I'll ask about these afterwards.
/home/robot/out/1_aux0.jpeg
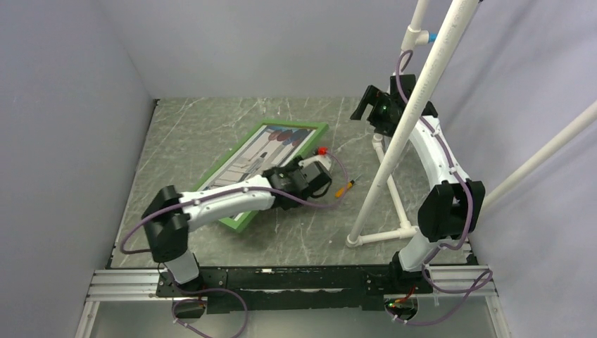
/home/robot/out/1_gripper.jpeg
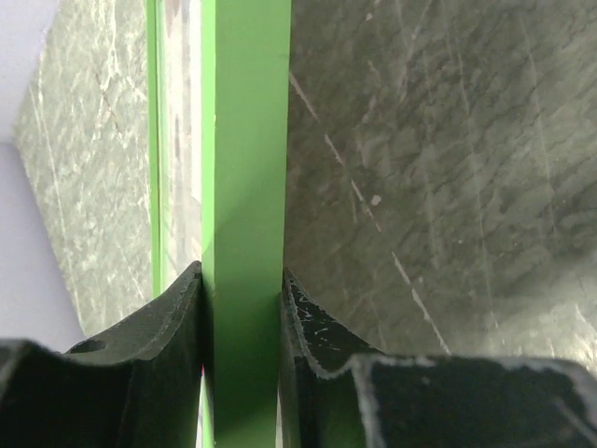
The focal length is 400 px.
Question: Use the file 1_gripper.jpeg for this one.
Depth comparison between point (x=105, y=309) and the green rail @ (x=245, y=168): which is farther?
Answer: Point (x=105, y=309)

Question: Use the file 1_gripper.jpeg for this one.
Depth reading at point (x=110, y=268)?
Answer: 51.0 cm

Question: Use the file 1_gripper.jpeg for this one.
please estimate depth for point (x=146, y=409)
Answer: 5.8 cm

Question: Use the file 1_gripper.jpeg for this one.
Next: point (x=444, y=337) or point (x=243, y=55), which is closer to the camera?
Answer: Point (x=243, y=55)

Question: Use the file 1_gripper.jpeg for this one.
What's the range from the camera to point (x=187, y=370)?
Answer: 8.7 cm

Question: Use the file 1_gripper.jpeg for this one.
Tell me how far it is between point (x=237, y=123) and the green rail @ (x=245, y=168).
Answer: 1.3 cm

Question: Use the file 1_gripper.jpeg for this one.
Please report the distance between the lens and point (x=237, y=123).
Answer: 11.3 cm

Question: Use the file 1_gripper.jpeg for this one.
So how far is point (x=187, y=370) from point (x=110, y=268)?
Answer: 47.9 cm

